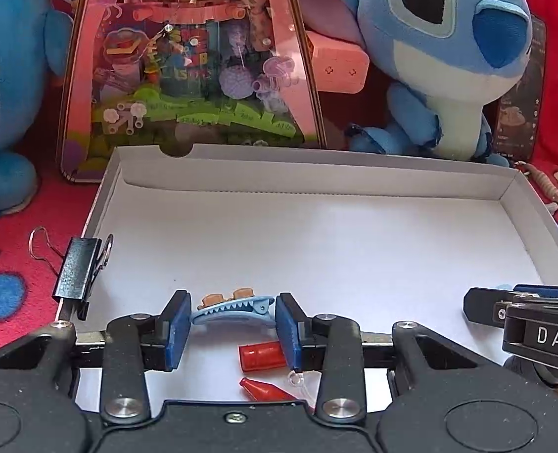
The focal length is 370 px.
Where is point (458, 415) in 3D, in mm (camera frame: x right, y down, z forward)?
(34, 35, 56)

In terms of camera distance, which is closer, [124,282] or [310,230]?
[124,282]

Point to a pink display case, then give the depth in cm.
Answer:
[187,38], 18.4 cm

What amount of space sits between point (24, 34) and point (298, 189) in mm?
193

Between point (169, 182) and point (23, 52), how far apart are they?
122mm

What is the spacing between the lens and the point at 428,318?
0.190 meters

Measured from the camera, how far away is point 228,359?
159 millimetres

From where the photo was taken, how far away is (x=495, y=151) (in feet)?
1.068

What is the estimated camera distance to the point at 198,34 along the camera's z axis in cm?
18.3

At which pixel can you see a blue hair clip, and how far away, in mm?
(230,314), 160 mm

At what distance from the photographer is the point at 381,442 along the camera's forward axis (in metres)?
0.053

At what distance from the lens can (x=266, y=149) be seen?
21.8 centimetres

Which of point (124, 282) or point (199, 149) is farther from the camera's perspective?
point (199, 149)

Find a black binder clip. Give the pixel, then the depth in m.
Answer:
(79, 271), 0.138 m

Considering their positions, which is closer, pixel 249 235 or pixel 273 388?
pixel 273 388

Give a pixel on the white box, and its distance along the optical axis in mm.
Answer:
(306, 181), 234 mm

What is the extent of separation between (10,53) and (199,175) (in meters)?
0.137

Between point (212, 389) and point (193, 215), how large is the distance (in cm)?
10.4

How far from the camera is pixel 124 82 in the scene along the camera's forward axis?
193 millimetres

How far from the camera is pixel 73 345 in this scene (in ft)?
0.276

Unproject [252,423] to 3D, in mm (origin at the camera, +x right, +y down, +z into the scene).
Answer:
(-4, 35, 58)
